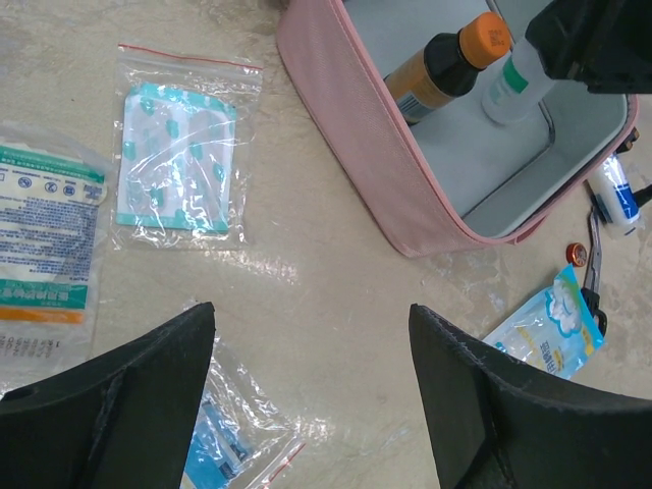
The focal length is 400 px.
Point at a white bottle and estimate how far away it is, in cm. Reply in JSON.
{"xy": [522, 84], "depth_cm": 32.1}
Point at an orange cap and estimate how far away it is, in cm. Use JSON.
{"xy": [485, 41], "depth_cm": 23.6}
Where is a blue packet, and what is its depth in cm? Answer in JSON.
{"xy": [551, 333], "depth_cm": 36.8}
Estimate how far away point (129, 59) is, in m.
0.246
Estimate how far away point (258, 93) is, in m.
0.279
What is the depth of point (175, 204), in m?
0.245
